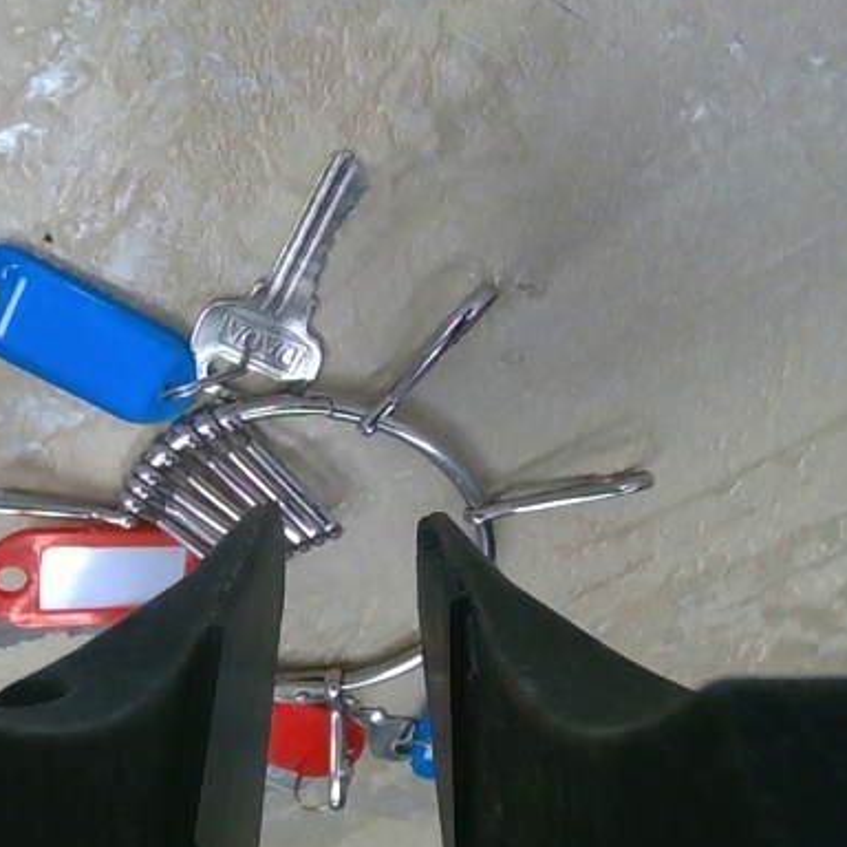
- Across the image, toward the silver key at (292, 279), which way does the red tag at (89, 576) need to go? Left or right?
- Right.
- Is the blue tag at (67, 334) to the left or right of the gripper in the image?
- Left.
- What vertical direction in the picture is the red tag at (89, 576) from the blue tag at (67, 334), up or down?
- Down.
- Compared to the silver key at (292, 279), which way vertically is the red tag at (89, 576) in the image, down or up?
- Down.
